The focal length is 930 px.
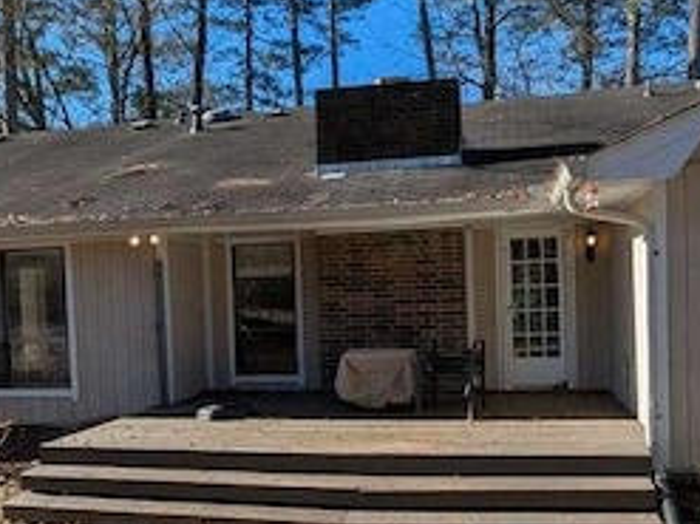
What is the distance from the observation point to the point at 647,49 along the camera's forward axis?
1940 centimetres

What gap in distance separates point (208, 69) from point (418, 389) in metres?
16.0

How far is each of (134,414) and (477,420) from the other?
11.5ft

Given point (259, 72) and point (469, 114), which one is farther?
point (259, 72)

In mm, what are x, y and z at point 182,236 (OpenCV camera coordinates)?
(-1758, -259, 9771)

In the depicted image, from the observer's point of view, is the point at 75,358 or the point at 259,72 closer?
the point at 75,358

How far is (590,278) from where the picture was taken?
10.0 metres

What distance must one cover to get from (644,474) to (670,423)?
0.59 meters

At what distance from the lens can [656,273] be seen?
6646 millimetres

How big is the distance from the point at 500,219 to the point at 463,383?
1.89 meters

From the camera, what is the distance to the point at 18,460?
8.86m

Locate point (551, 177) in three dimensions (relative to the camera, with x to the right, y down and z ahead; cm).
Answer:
(187, -78, 864)

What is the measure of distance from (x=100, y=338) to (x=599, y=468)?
18.6 ft

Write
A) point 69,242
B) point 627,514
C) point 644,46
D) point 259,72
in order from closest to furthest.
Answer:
point 627,514, point 69,242, point 644,46, point 259,72

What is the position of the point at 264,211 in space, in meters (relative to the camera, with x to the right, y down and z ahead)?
(-0.79, -0.47, 8.70)

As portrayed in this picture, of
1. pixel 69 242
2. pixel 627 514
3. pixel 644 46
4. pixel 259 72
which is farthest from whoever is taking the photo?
pixel 259 72

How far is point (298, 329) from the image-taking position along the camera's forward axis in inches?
418

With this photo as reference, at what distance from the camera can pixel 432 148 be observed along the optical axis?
10080mm

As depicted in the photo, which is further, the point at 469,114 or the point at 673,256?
the point at 469,114

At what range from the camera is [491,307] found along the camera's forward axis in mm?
10154

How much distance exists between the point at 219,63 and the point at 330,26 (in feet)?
9.45

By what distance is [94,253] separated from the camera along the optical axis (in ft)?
32.2

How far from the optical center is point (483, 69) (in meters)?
21.0
